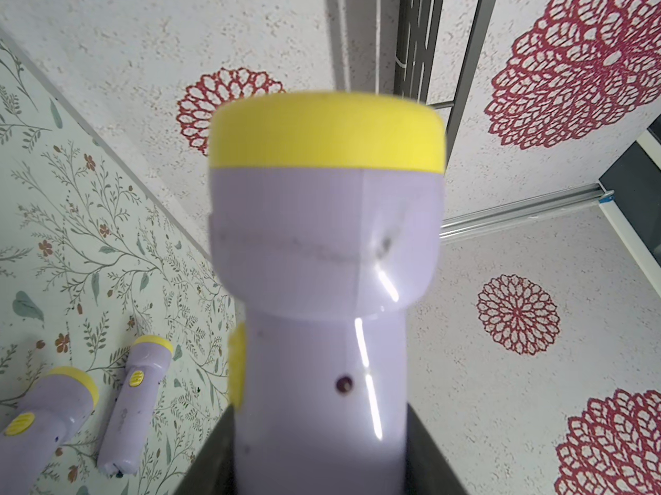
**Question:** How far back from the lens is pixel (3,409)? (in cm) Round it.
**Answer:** 25 cm.

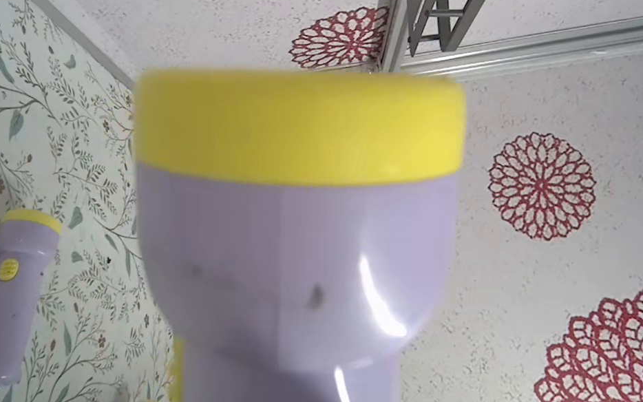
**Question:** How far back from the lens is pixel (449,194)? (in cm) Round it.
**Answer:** 7 cm.

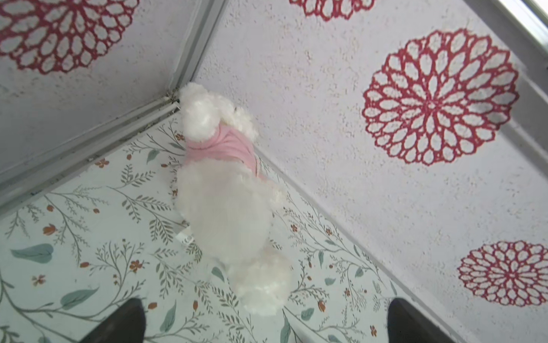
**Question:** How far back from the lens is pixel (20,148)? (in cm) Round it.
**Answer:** 31 cm.

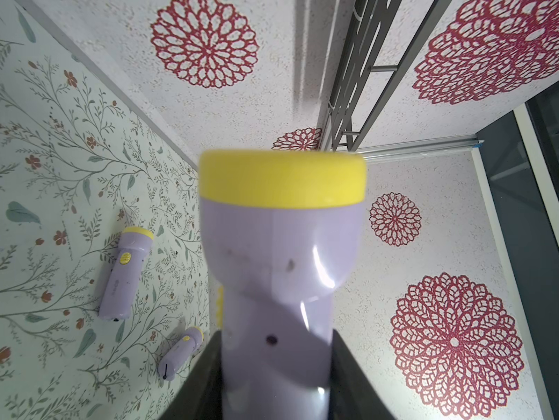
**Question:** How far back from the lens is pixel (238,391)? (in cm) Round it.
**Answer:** 7 cm.

